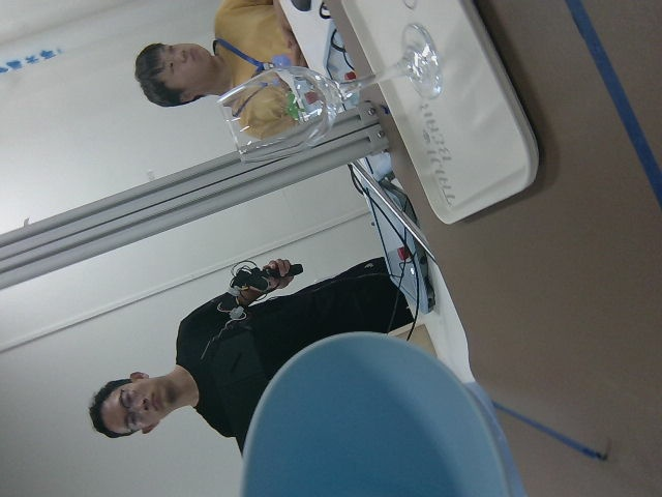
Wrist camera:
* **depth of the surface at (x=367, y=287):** 1.61 m
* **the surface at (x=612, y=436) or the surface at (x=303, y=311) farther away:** the surface at (x=303, y=311)
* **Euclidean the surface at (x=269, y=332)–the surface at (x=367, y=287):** 0.36 m
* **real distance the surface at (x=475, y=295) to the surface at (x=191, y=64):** 1.39 m
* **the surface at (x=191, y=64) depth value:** 1.60 m
